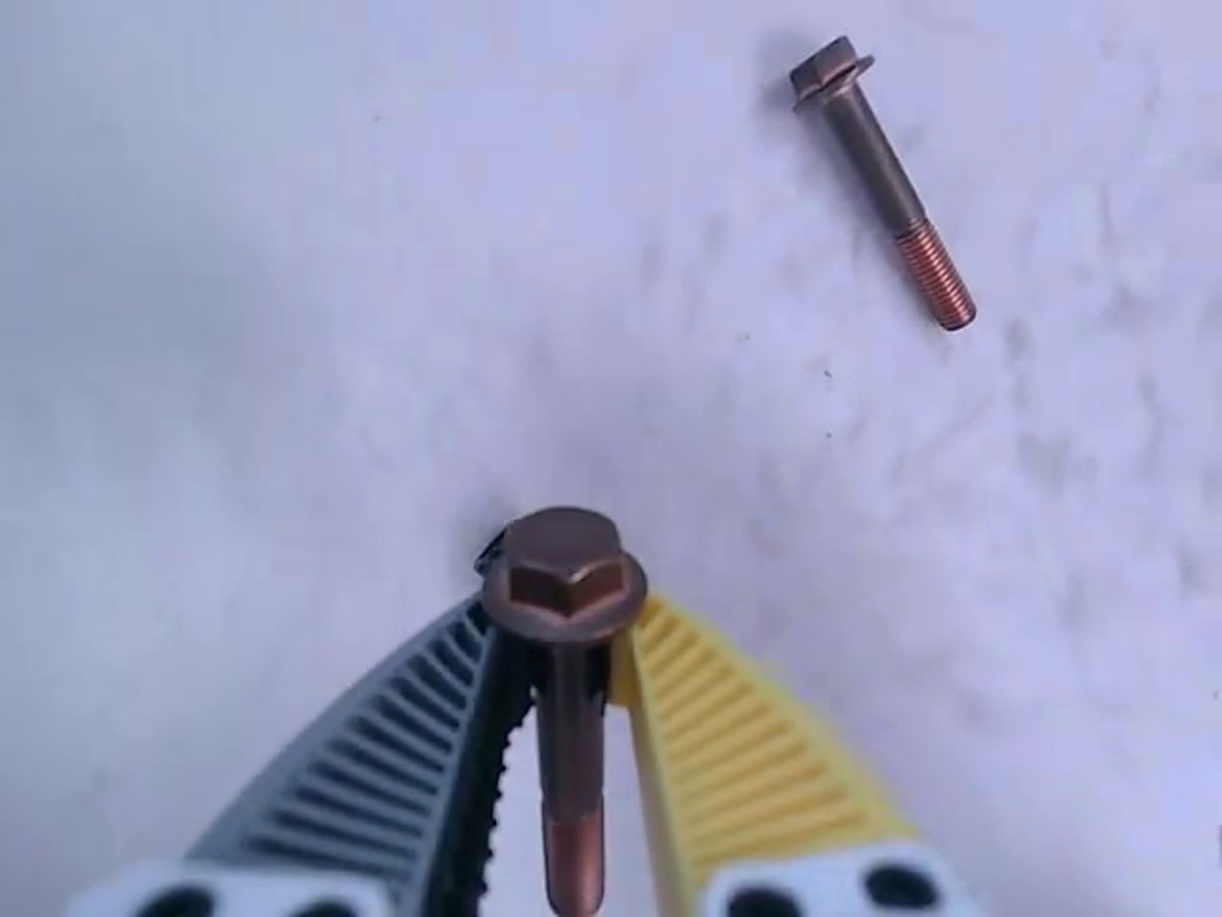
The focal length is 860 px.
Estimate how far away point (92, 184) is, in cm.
21.0
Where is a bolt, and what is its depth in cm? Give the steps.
Location: (825, 77)
Edge pixels: (815, 52), (958, 272)
Size in pixels = sqrt((958 - 815)^2 + (272 - 52)^2) = 262 px
Real size ≈ 6.5 cm
Distance from the camera = focal length * real size / size in pixels = 860 * 6.5 / 262 = 21.3 cm
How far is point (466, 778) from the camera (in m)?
0.090
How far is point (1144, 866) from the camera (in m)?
0.247
